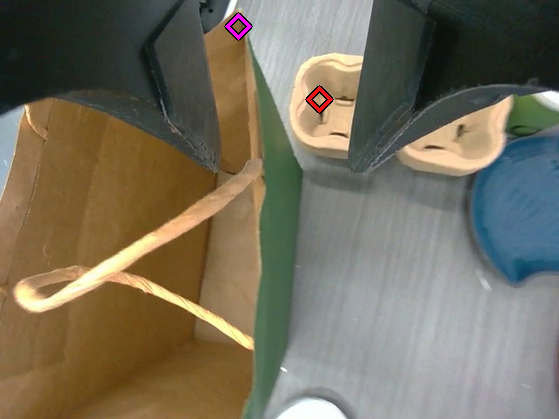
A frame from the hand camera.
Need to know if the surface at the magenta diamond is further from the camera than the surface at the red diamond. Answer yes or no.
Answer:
no
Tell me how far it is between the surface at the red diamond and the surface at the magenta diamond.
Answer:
approx. 9.5 in
